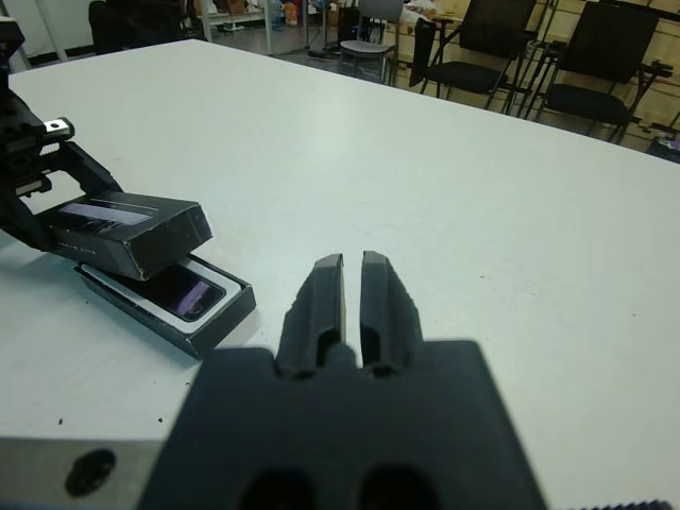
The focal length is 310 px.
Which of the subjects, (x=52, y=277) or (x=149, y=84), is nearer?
(x=52, y=277)

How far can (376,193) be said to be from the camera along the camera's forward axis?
13.26 inches

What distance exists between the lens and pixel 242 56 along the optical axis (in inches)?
28.08

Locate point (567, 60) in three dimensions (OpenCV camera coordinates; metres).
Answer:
(1.527, -1.496, 2.176)

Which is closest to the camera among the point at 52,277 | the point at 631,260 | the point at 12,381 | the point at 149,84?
the point at 12,381

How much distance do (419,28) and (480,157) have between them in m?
2.393

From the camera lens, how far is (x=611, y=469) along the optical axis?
15.9 centimetres

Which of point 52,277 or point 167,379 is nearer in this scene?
point 167,379

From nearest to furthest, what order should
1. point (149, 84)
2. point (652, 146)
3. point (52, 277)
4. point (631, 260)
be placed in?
point (52, 277)
point (631, 260)
point (149, 84)
point (652, 146)

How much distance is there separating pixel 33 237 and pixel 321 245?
197 mm

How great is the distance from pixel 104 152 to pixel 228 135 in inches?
5.55

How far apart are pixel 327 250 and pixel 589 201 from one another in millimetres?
314

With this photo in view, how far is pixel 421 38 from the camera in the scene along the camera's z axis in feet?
7.373

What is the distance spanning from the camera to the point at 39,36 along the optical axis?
272.4cm

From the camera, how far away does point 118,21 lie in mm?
1733

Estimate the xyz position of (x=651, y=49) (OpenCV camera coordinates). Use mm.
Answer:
(2062, -1529, 2041)

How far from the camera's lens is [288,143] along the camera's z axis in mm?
407

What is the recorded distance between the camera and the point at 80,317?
0.201 metres

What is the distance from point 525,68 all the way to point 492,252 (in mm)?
2975

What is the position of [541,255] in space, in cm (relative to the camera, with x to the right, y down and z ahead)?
(17.1, -1.5, 28.3)

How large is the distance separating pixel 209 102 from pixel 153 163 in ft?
0.678

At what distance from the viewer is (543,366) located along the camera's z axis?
202 mm

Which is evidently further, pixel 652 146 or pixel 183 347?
pixel 652 146
